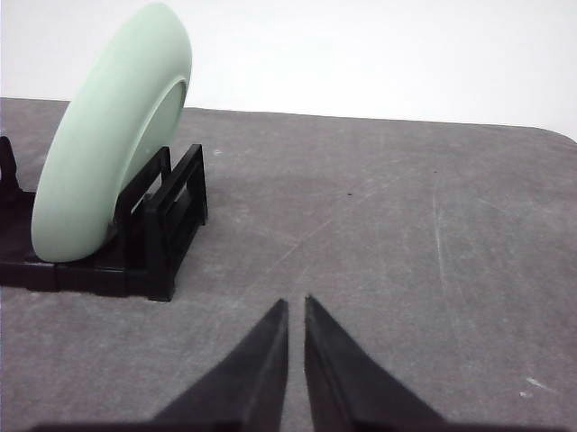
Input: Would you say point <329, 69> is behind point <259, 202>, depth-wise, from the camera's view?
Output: yes
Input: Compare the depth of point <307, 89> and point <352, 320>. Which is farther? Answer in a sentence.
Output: Of point <307, 89> and point <352, 320>, the camera is farther from point <307, 89>.
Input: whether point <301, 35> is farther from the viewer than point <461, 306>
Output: yes
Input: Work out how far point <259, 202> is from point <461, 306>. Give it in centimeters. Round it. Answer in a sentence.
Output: The distance separating point <259, 202> and point <461, 306> is roughly 22 cm.
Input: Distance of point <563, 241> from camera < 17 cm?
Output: no
